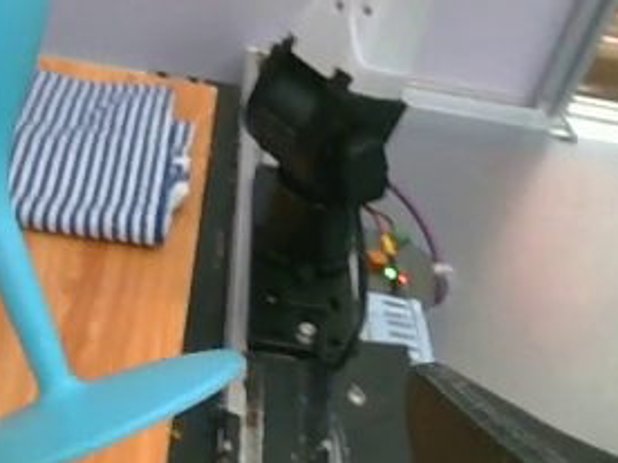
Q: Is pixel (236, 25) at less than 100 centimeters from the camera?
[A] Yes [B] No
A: [A]
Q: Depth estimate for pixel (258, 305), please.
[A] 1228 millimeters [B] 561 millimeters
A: [B]
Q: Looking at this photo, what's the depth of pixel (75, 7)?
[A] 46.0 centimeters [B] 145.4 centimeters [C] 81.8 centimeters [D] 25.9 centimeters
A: [C]
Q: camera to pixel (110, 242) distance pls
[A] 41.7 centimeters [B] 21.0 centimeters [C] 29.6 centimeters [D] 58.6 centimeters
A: [D]
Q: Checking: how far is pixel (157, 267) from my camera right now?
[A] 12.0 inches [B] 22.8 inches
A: [B]
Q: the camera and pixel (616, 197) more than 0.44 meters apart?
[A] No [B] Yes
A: [B]
